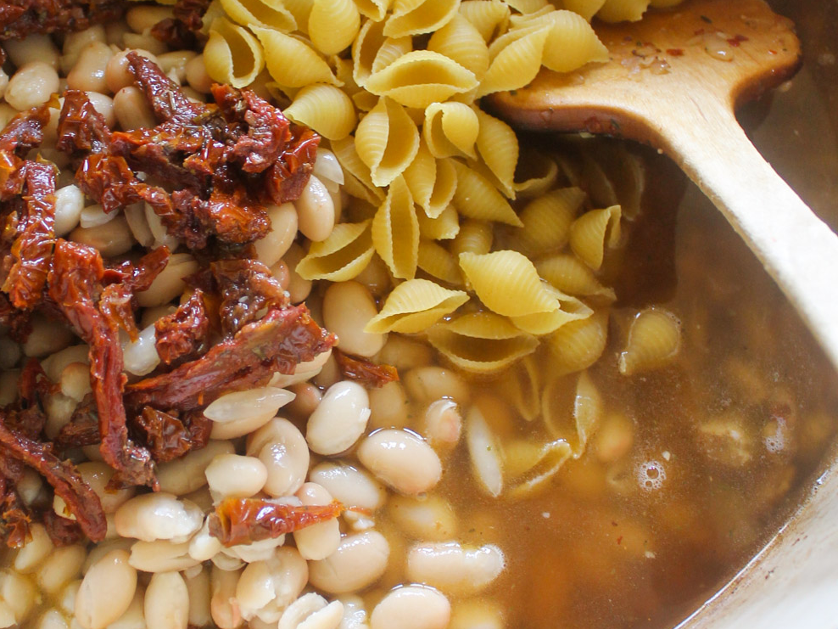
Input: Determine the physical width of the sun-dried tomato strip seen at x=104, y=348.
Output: about 0.009 m
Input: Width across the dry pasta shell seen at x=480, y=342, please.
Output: about 0.013 m
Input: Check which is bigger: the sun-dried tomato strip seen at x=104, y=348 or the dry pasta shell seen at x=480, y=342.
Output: the sun-dried tomato strip
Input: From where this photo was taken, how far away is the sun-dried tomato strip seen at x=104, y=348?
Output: about 0.267 m
